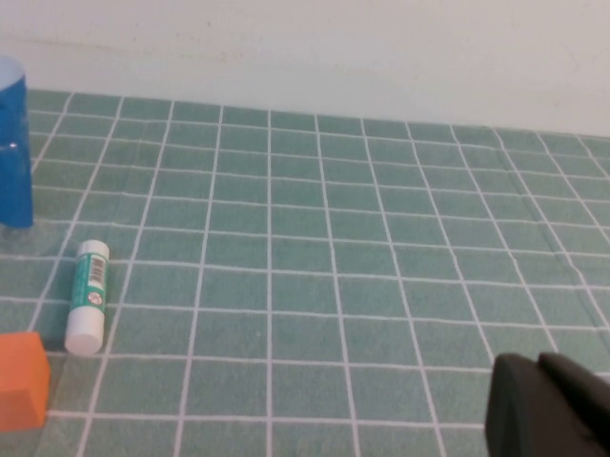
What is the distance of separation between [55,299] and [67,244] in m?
0.049

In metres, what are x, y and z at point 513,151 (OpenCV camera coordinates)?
(0.210, -0.083, 0.566)

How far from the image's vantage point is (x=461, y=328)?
382mm

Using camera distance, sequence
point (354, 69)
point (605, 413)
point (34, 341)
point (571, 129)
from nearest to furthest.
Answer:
point (605, 413), point (34, 341), point (354, 69), point (571, 129)

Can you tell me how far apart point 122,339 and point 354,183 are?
239mm

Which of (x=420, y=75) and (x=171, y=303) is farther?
(x=420, y=75)

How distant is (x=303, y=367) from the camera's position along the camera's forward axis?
13.39 inches

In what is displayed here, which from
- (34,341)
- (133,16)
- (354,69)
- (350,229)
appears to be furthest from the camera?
(354,69)

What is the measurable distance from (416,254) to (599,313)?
0.133 metres

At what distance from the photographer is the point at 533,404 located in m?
0.091

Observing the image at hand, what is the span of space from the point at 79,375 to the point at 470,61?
43.5 cm

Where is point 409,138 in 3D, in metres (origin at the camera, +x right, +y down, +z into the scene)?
(0.108, -0.095, 0.558)

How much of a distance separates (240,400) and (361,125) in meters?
0.331

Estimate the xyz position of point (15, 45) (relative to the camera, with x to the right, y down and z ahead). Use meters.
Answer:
(-0.248, -0.169, 0.510)

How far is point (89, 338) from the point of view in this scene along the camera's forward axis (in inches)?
12.42

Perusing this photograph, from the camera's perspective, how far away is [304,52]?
52.8cm

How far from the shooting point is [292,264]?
1.326 ft

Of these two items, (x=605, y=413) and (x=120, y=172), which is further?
(x=120, y=172)

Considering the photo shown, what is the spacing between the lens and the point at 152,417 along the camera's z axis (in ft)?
0.993

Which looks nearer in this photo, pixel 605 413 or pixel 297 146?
pixel 605 413

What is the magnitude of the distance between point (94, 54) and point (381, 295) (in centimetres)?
33.8

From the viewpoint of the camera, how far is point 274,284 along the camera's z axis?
38.8cm

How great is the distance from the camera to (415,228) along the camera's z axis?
0.455 metres
